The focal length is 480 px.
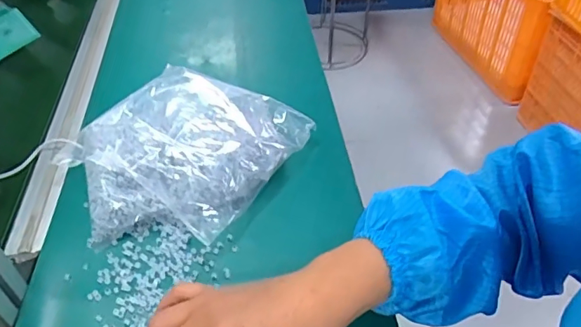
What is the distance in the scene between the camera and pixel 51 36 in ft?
2.406

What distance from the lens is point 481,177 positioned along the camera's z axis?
37.6 centimetres

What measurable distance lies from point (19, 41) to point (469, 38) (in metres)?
1.666

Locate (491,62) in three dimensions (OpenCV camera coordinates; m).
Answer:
(0.782, -0.394, 1.877)

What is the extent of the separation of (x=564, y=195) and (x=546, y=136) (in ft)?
0.183

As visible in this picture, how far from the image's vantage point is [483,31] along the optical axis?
1.833 metres

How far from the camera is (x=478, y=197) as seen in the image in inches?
14.23

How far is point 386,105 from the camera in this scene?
1.739 m

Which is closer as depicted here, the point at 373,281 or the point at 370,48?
the point at 373,281

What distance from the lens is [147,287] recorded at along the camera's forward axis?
0.408 m

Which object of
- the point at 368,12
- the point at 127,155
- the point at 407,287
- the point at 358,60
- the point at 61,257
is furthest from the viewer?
the point at 368,12

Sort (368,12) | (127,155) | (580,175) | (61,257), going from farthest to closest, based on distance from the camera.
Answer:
(368,12)
(127,155)
(61,257)
(580,175)

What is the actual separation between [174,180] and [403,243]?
23.0cm

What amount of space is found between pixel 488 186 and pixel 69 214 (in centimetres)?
37.4

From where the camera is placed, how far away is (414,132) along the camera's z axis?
5.589 ft

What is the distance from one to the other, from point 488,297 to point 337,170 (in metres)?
0.217

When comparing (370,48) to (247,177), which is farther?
(370,48)

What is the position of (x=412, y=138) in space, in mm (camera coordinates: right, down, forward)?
(430, -88, 1702)

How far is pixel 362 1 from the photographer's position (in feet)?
7.438

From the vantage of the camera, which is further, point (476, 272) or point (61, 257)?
point (61, 257)

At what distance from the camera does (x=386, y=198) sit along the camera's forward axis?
373mm

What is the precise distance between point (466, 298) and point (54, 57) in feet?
2.109

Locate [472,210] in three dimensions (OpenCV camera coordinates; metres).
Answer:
(0.133, 0.034, 0.352)
